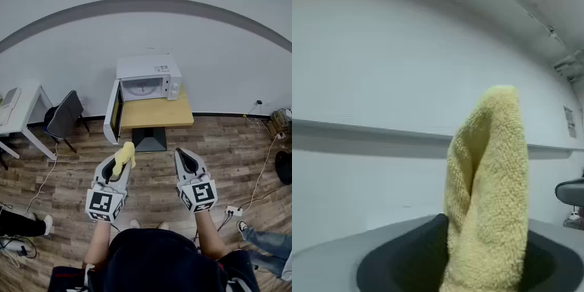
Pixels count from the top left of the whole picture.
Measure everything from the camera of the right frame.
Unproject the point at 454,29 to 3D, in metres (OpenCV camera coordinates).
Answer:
(0.119, -1.178, 1.353)

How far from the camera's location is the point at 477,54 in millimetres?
1414

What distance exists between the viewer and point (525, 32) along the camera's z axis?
1734 millimetres

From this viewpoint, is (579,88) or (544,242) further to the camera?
(579,88)

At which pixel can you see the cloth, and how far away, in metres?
(486, 202), 0.080 metres

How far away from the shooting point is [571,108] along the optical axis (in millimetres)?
2287

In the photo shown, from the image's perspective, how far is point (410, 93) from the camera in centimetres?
105.9

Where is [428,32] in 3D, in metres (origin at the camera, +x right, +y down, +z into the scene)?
(-0.123, -1.001, 1.216)

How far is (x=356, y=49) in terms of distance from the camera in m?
0.952

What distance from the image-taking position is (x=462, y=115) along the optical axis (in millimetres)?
1196

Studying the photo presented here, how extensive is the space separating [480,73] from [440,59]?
432 millimetres

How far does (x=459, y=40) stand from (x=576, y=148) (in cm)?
255.2

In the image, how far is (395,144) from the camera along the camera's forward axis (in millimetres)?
1110

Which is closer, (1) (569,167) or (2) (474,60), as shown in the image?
(2) (474,60)

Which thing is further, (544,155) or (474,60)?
(544,155)

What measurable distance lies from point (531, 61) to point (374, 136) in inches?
93.07

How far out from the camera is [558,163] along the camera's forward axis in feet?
6.292

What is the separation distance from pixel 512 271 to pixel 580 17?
115.59 inches
